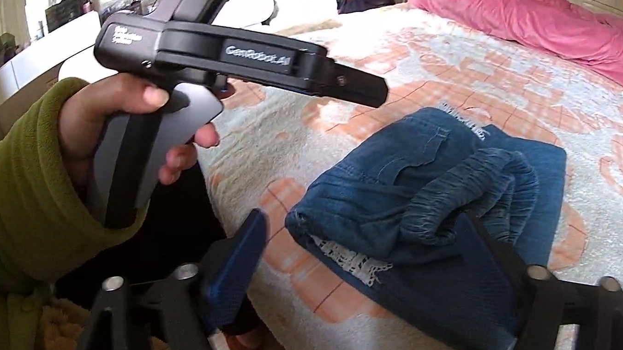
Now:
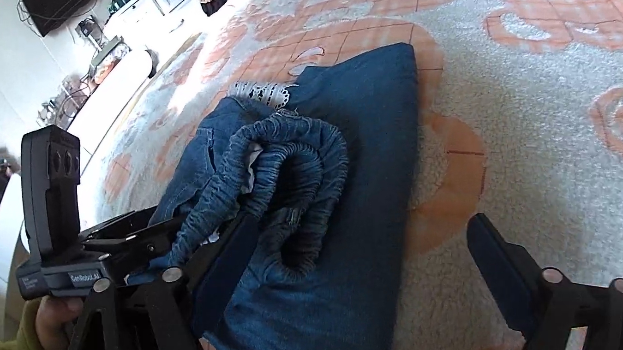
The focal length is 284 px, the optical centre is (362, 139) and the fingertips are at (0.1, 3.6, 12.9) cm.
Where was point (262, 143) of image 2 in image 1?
[507, 165]
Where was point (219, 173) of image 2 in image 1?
[473, 166]
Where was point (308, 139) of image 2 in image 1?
[519, 178]
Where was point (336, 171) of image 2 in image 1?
[527, 203]
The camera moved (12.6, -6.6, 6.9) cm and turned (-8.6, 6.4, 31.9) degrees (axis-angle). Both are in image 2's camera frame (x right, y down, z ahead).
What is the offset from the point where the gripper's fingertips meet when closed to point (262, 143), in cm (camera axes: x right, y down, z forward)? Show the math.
Match in image 1: (507, 165)
Lens distortion: too large to triangulate
Estimated depth ≈ 13.9 cm
Right of the camera ≈ -5.1 cm
Down from the camera ≈ 0.2 cm
Offset = (right, down, depth) - fingertips = (-5.1, 0.2, 13.9) - (0.1, 3.6, 12.9) = (-5.2, -3.4, 1.0) cm
Between the fingers? no
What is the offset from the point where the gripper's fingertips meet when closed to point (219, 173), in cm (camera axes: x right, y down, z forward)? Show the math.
Match in image 1: (473, 166)
Lens distortion: too large to triangulate
Estimated depth ≈ 12.9 cm
Right of the camera ≈ -7.2 cm
Down from the camera ≈ 1.7 cm
Offset = (right, down, depth) - fingertips = (-7.2, 1.7, 12.9) - (0.1, 3.6, 12.9) = (-7.3, -1.9, 0.0) cm
Between the fingers? no
